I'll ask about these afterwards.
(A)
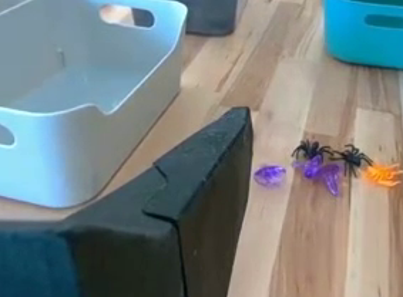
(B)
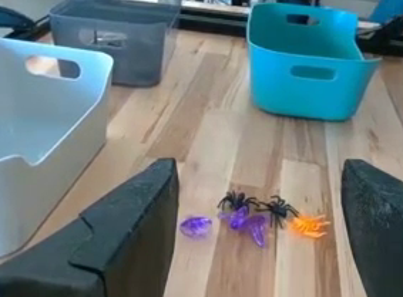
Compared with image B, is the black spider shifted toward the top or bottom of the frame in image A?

top

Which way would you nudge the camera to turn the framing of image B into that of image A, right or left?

left

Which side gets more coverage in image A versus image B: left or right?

left

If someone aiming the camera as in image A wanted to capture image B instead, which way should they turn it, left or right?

right

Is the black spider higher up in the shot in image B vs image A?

no

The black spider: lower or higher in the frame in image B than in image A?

lower

